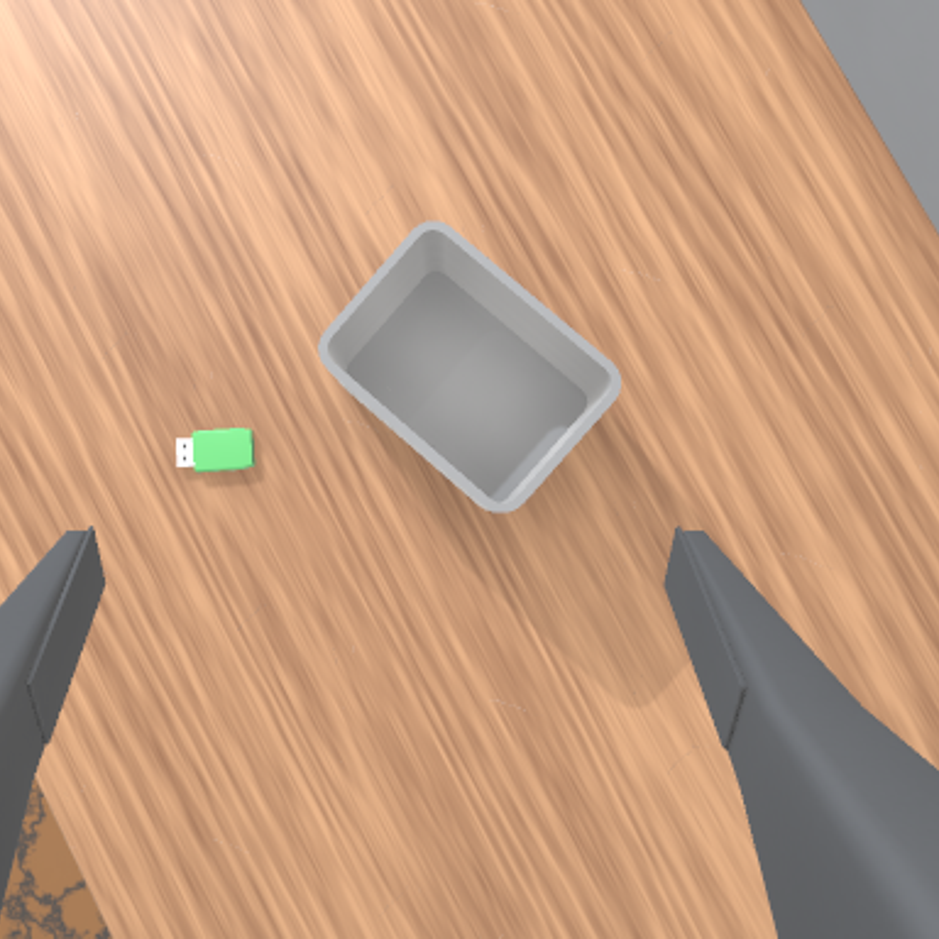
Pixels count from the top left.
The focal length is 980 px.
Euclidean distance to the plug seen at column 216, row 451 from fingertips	0.354m
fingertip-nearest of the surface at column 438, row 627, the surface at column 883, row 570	The surface at column 438, row 627
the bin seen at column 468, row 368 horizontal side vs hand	Right
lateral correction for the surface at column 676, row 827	Right
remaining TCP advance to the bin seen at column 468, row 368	0.317m
